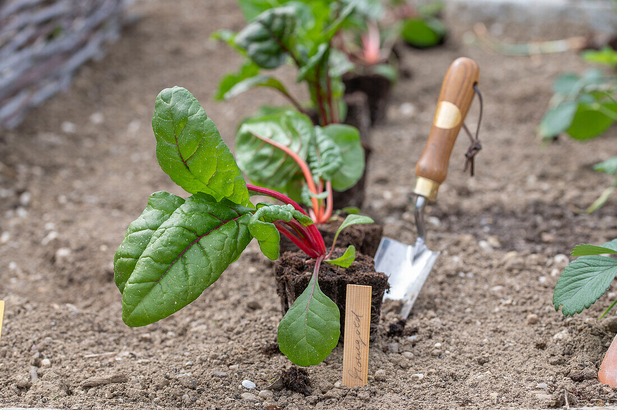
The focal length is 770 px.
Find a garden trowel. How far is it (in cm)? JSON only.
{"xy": [427, 187], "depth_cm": 71.0}
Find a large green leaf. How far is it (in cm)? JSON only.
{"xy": [185, 257], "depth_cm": 59.1}
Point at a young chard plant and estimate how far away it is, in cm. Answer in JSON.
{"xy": [217, 232], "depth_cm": 60.2}
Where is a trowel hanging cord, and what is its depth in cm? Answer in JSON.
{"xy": [476, 139], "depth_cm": 74.1}
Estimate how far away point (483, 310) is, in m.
0.733
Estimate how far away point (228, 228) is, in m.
0.608
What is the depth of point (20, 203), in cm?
96.1
